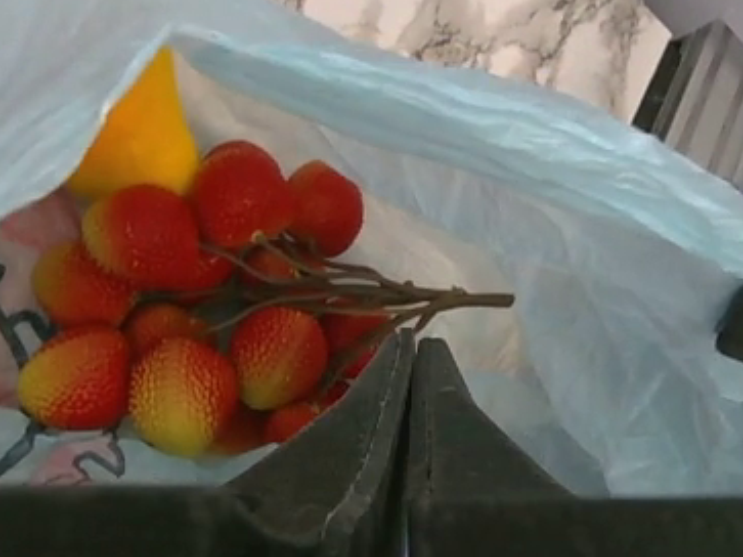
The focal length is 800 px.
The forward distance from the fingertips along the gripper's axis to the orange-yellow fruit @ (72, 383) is 6 cm.
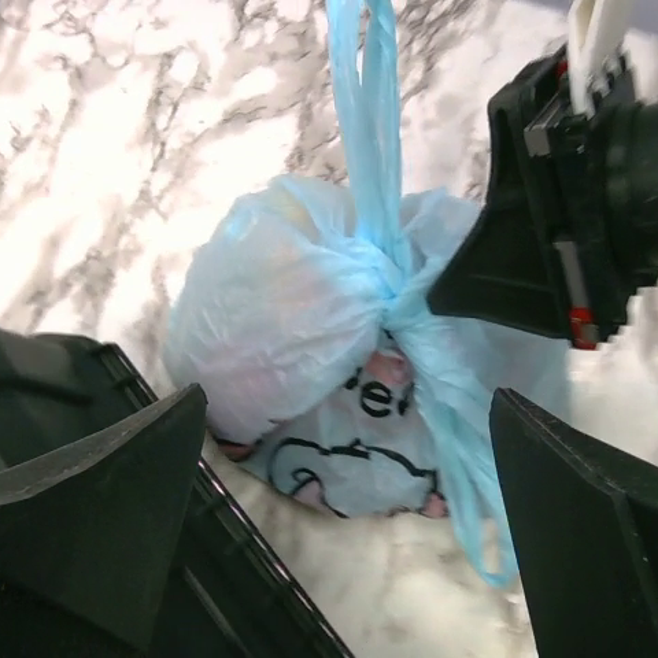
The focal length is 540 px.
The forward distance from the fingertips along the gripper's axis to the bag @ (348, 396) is 9 cm.
